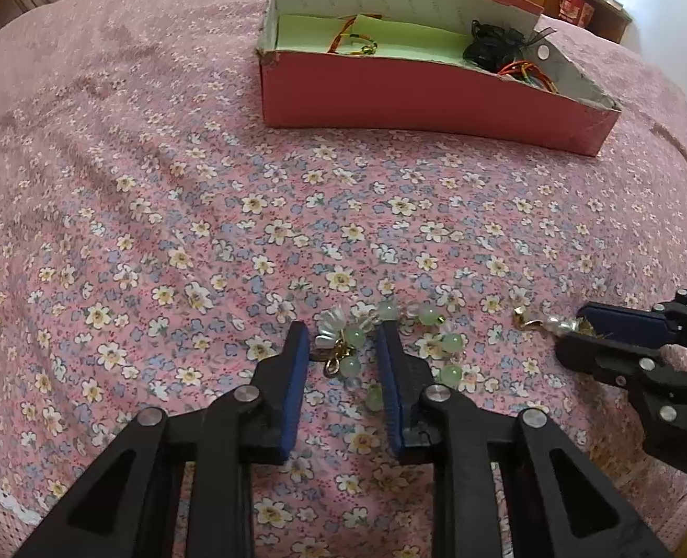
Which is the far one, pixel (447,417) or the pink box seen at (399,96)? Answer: the pink box seen at (399,96)
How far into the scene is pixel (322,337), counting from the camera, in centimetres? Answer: about 12 centimetres
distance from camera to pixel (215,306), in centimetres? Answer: about 11 centimetres
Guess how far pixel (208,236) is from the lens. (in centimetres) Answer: about 13 centimetres
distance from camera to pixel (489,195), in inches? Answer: about 6 inches
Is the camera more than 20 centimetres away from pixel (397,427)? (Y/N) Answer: N
